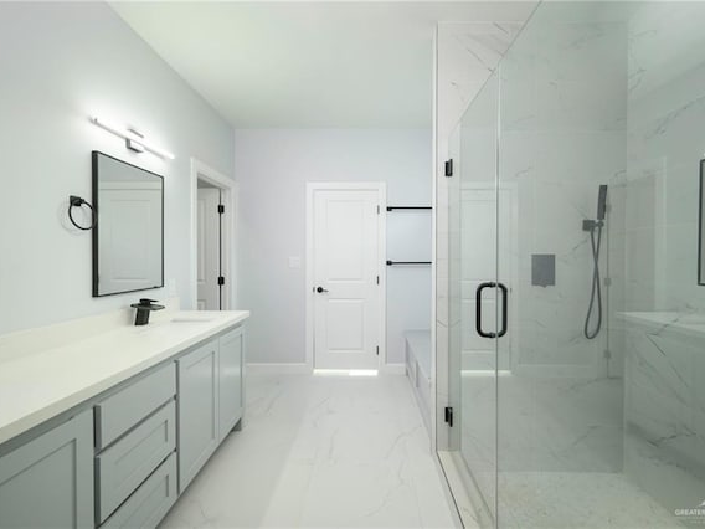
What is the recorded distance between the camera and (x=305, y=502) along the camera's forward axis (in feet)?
6.06

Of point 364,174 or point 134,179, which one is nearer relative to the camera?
point 134,179

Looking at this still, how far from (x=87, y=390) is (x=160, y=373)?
1.47ft

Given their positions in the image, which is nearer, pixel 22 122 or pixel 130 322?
pixel 22 122

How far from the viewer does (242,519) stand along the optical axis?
172 centimetres

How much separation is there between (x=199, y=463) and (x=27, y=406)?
1.17 metres

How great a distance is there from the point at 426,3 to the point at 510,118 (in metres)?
1.09

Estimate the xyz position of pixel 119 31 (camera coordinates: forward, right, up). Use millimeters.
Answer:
(2068, -1331, 1330)

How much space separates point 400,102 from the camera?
3233mm

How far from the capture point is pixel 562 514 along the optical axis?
42.2 inches

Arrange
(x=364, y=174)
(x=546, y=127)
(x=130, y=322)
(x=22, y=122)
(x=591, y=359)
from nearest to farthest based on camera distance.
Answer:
1. (x=591, y=359)
2. (x=546, y=127)
3. (x=22, y=122)
4. (x=130, y=322)
5. (x=364, y=174)

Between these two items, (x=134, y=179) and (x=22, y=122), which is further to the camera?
(x=134, y=179)

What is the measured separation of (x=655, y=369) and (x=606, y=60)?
29.7 inches

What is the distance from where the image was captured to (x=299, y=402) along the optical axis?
3.13m

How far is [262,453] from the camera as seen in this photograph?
90.9 inches

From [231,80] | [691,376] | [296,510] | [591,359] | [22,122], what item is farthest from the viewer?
[231,80]

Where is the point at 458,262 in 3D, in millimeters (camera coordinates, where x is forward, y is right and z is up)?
(2051, 595, 11)

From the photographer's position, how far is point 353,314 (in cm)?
398

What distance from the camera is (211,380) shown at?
2.09 meters

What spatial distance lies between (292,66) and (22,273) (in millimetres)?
2080

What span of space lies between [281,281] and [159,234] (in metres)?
1.63

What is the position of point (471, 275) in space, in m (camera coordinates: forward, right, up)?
(1.85, 0.60, -0.05)

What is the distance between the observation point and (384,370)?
12.9ft
